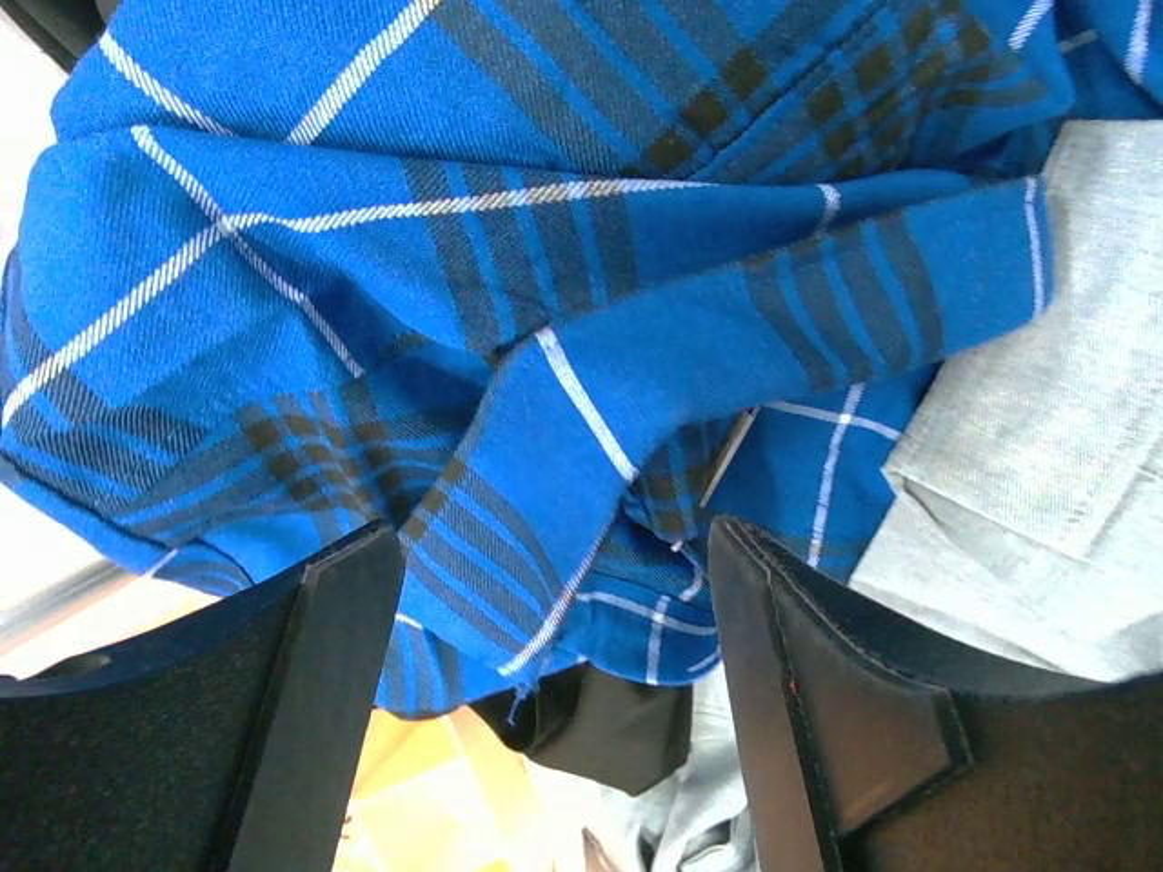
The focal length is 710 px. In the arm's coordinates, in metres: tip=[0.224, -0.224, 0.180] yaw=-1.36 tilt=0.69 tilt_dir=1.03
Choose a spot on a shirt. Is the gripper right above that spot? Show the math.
Shirt: at (458, 271)
Spot straight below the gripper: (578, 513)
Gap right in the image: about -0.025 m
Gap up in the image: about 0.051 m
Image right, in the arm's axes = (cos(yaw), sin(yaw)) = (cos(-1.36), sin(-1.36)) = (0.209, -0.978)
Image up, in the arm's axes = (-sin(yaw), cos(yaw)) = (0.978, 0.209)
Move = gap right * image right + gap up * image up = -0.025 * (0.209, -0.978) + 0.051 * (0.978, 0.209) = (0.045, 0.035) m
Goal = tip + move = (0.224, -0.224) + (0.045, 0.035) = (0.269, -0.189) m
Length of the move = sqrt(0.045^2 + 0.035^2) = 0.057 m
Lined up (within 0.02 m)? 0.057 >= 0.02, so no
